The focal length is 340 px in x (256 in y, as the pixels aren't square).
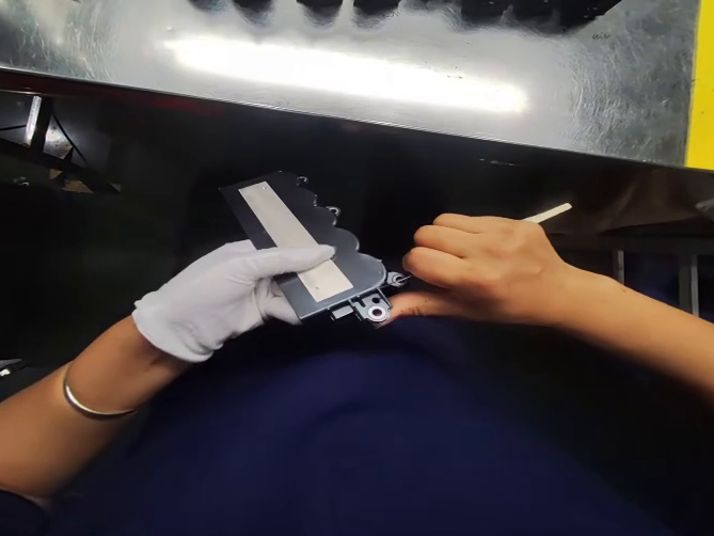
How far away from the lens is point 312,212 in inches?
9.83

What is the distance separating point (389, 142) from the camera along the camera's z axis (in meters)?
0.733

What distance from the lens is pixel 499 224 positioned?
0.657 feet

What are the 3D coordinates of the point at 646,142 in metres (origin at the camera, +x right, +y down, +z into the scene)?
(0.251, -0.147, 0.299)

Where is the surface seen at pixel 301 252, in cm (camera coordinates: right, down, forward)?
(-3.6, -1.4, 21.1)

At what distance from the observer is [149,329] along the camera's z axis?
7.50 inches

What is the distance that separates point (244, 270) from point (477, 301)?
13.6 cm

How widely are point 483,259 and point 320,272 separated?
0.097 meters

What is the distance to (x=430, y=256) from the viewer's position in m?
0.197

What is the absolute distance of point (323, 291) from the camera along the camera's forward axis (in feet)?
0.694

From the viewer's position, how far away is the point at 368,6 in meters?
0.226

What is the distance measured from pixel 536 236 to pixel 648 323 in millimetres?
95

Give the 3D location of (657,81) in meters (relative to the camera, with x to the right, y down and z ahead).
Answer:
(0.265, -0.219, 0.291)

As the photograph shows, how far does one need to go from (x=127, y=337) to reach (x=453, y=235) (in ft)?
0.692

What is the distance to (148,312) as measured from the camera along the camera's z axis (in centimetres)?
18.8

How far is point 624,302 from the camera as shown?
0.224 m
